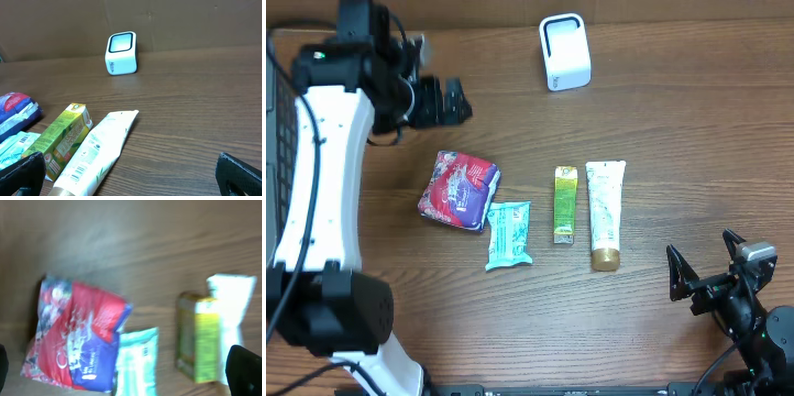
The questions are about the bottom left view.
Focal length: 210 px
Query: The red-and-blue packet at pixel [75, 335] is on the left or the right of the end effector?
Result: Left, that's it.
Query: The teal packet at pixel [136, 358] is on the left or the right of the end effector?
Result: Right, that's it.
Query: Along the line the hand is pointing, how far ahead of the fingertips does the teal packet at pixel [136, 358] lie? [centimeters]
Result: It's 17.2 cm.
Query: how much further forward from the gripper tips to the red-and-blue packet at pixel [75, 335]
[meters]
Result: 0.130 m more.
